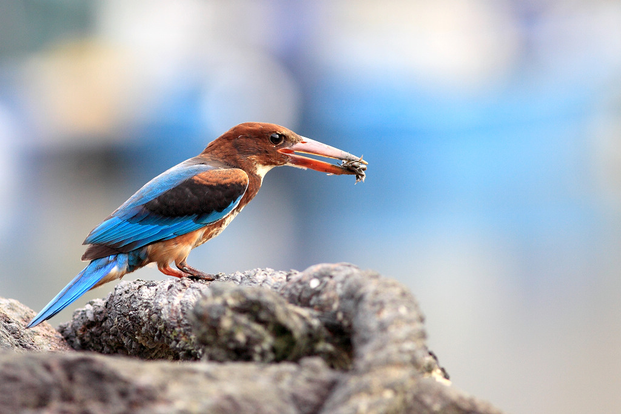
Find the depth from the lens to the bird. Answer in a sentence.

The bird has a depth from the camera of 26.0 inches.

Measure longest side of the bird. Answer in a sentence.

The true length of the bird, not its pixel size, is 9.8 inches.

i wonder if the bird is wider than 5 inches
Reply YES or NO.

NO.

